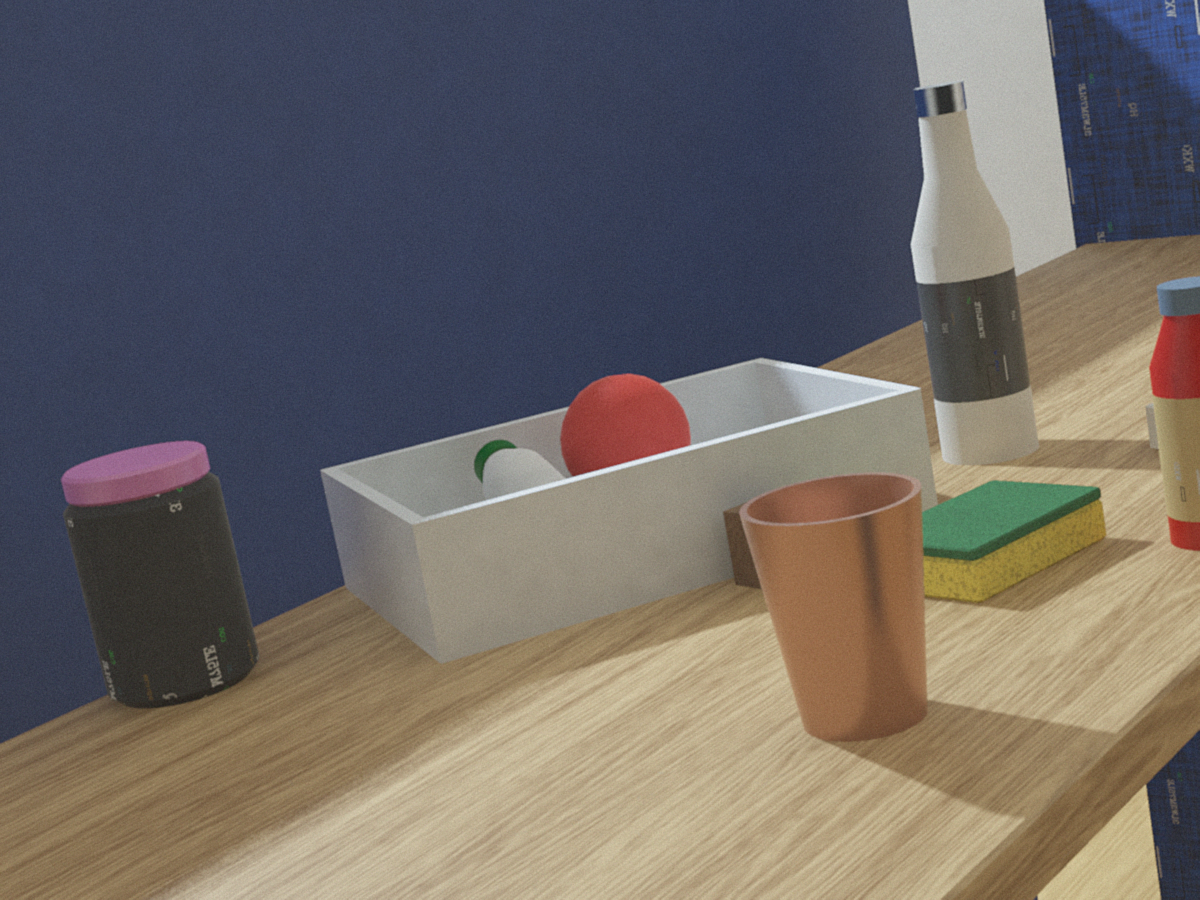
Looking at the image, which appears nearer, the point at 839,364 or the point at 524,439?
the point at 524,439

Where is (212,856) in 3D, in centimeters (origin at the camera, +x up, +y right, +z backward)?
(-16.7, -15.9, -78.3)

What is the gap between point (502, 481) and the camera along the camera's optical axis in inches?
42.63

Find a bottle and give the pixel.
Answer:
[968, 295]

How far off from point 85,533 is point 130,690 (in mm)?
86

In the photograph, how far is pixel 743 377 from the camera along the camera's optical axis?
1.237 meters

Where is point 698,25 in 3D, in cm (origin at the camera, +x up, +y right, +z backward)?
(39.1, 9.1, -176.1)

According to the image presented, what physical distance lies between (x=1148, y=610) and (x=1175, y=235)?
1.147 m

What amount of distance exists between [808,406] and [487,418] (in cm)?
41.5

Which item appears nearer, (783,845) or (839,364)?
(783,845)

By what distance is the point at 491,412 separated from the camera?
5.046ft

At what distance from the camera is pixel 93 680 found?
48.82 inches

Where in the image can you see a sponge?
(1005, 536)

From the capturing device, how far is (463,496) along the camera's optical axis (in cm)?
117.7

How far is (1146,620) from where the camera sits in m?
0.855

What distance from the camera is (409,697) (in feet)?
3.078

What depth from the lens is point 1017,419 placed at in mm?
1173

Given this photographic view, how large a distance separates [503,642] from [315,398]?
1.475 feet

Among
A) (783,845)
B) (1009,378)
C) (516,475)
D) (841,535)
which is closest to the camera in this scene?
(783,845)
